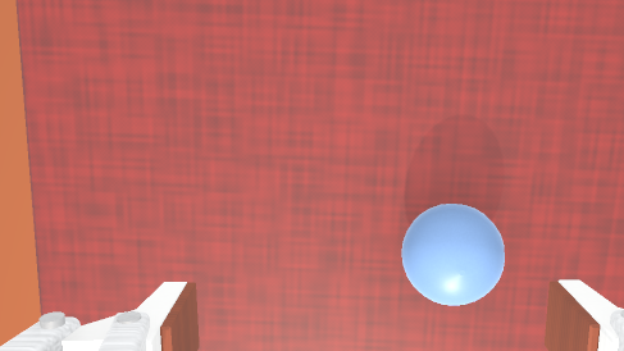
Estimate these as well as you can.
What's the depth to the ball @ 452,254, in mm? 213 mm.
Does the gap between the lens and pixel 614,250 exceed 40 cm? Nope.
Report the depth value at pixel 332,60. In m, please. 0.239 m.
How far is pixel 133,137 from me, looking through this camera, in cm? 25.1 cm.
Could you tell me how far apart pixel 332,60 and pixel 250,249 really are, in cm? 8.7 cm.
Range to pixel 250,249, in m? 0.258 m.
